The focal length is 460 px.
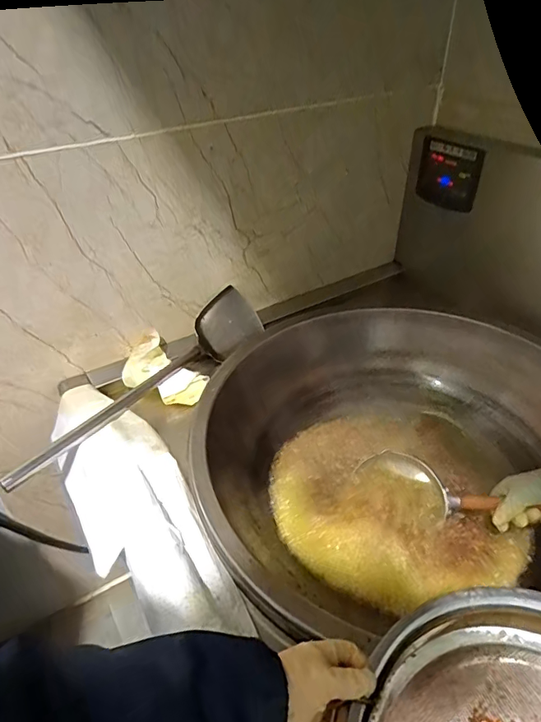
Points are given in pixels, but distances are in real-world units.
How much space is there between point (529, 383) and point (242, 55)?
820 millimetres

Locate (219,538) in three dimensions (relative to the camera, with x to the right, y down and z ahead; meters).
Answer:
(-0.075, 0.259, 0.673)

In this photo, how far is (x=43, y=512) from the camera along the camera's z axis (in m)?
1.093

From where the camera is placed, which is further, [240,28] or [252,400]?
[252,400]

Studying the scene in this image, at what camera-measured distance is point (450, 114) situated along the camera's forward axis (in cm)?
106.0

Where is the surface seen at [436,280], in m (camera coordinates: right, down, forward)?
(0.430, -0.209, 1.186)

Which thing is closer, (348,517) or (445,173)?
(348,517)

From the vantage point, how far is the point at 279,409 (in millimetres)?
985

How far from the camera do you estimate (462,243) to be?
110.2 centimetres

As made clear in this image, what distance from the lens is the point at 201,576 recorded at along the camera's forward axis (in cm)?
65.7

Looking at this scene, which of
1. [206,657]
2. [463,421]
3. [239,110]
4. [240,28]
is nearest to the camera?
[206,657]

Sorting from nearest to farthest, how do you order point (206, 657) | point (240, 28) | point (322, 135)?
point (206, 657), point (240, 28), point (322, 135)

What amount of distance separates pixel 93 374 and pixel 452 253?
0.892m

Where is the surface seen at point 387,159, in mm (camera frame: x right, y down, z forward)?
(274, -472, 1074)

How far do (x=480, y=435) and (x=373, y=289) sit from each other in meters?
0.444

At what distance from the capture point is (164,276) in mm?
916

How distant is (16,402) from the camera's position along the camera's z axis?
0.950 meters

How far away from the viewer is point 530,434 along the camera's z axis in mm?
938

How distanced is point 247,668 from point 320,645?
0.094 metres

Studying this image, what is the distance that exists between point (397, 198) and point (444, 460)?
644 mm

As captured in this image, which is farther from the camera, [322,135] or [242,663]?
[322,135]

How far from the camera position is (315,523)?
2.653 feet

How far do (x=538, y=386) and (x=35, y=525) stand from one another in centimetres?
117.8
